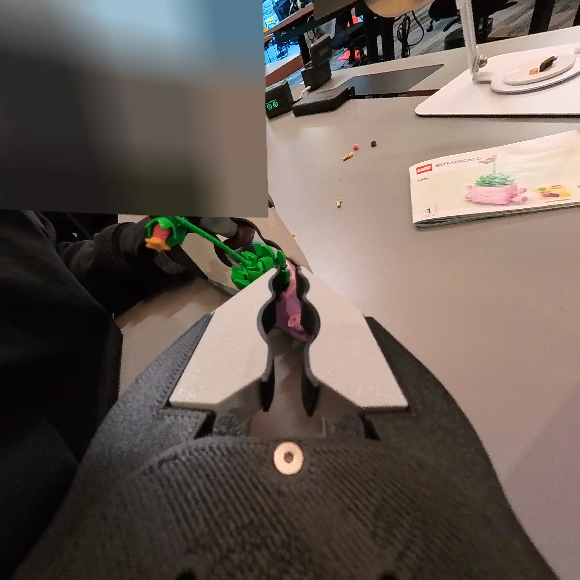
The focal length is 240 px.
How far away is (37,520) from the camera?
16.0cm

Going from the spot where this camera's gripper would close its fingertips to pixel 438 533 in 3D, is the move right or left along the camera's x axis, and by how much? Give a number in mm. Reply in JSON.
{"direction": "right", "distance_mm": 25}

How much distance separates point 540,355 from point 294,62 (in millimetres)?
1021

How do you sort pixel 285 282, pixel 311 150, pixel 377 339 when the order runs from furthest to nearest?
pixel 311 150 > pixel 285 282 > pixel 377 339

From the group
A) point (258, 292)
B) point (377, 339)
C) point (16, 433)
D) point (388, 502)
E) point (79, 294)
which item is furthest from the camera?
point (79, 294)

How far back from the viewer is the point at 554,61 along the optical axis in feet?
0.935

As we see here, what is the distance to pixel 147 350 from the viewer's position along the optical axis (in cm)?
26.4

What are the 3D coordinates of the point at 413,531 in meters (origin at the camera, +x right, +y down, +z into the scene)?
(0.021, 0.041, 0.041)

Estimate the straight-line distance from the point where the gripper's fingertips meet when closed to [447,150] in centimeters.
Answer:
26.5

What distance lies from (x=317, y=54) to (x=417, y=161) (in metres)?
0.562

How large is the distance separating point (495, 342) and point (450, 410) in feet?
0.383

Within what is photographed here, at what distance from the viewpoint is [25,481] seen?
0.529ft

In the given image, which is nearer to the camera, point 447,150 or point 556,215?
point 556,215

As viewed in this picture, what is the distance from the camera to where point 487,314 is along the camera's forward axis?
0.516ft

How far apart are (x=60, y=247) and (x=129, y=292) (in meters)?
0.112

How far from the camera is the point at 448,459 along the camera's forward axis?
2.09 inches

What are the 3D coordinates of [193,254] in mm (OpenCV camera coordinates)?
(-81, -30, 203)

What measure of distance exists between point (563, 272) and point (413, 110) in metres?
0.347

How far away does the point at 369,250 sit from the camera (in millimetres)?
231

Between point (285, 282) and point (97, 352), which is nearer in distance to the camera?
point (285, 282)

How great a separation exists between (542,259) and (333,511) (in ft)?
0.698

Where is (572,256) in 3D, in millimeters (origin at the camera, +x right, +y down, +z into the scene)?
(185, -22, 159)

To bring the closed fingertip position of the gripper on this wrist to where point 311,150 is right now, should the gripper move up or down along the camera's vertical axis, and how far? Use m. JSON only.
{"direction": "up", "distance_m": 0.232}

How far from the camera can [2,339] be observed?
7.26 inches

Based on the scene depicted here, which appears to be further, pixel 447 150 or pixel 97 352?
pixel 447 150

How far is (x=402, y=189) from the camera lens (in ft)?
0.877

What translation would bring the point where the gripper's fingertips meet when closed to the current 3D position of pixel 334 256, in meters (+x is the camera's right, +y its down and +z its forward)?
(0.044, -0.019, 0.091)
